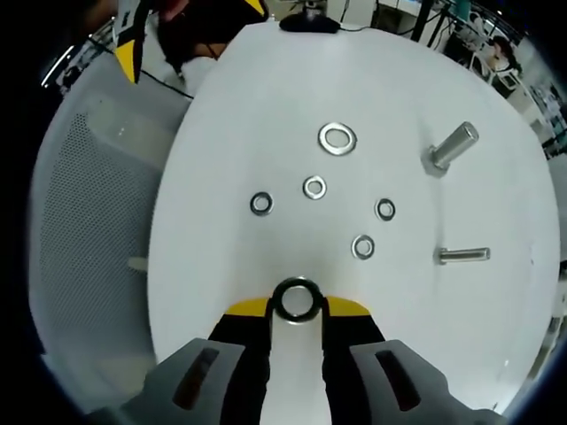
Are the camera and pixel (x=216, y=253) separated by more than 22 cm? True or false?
False.
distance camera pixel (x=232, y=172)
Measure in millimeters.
156 mm.
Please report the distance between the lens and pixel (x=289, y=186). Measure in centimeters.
14.9 cm.
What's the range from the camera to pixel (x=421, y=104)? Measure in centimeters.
16.2 cm.
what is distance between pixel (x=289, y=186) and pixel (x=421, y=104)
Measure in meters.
0.204 m.
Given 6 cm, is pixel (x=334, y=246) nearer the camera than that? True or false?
False.
